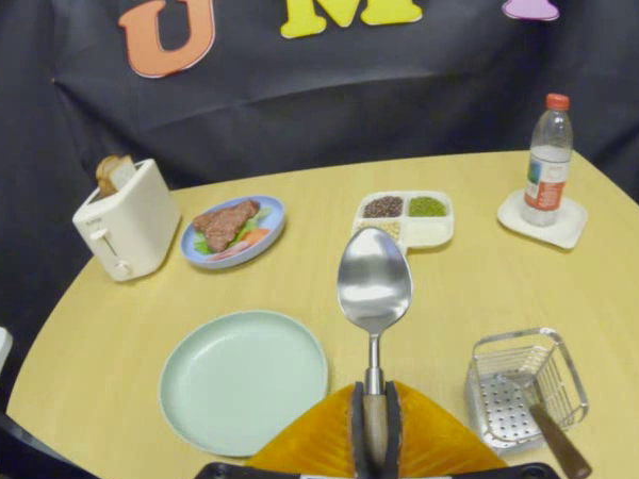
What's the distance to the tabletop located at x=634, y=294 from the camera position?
29.2 cm.

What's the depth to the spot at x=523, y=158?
64.6 cm.

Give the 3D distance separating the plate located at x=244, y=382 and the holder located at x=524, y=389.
29.3 cm.

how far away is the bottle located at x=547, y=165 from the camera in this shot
37.9 cm.

